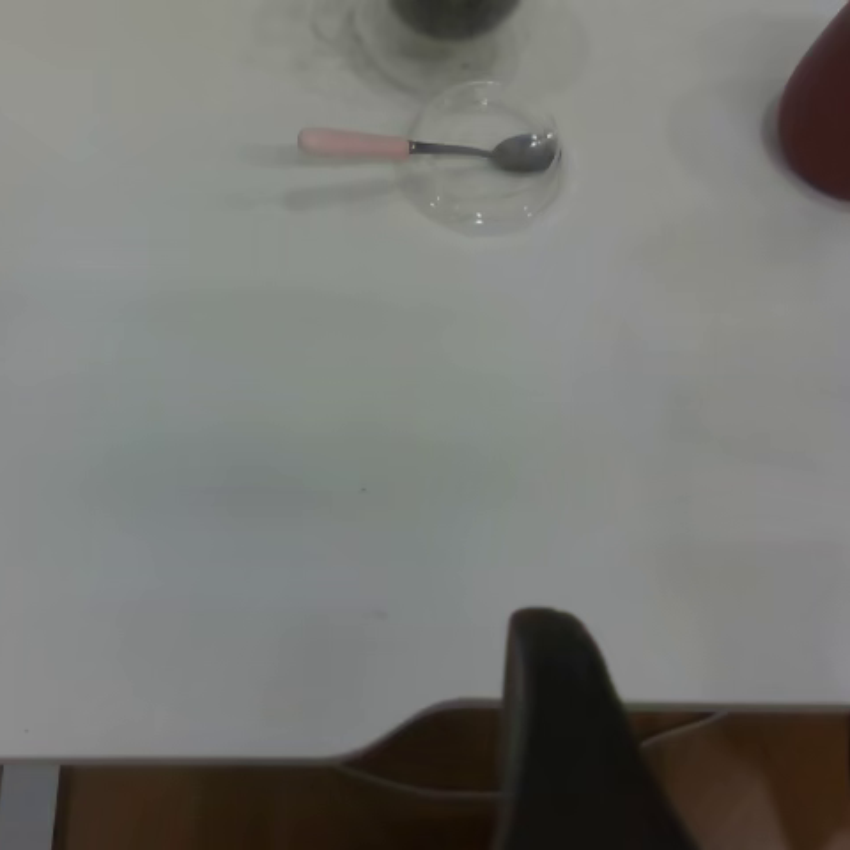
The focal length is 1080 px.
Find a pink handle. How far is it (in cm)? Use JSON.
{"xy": [328, 142], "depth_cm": 57.3}
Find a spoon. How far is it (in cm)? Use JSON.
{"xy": [528, 151], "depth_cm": 58.0}
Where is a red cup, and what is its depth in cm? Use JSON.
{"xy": [824, 110], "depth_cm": 54.4}
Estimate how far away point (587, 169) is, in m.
0.580
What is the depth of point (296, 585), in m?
0.480
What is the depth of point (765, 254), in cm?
56.3
